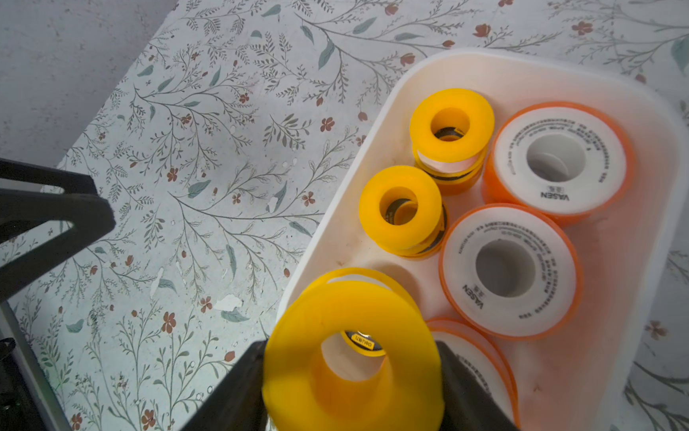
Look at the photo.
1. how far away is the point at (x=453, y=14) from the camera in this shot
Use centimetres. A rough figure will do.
28 centimetres
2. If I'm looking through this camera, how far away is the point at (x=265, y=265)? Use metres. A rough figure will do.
0.27 metres
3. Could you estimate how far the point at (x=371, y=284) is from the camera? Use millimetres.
84 millimetres
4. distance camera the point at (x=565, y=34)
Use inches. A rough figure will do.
9 inches
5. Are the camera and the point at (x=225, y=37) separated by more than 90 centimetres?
no
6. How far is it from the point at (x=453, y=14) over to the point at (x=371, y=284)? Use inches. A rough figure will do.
12 inches
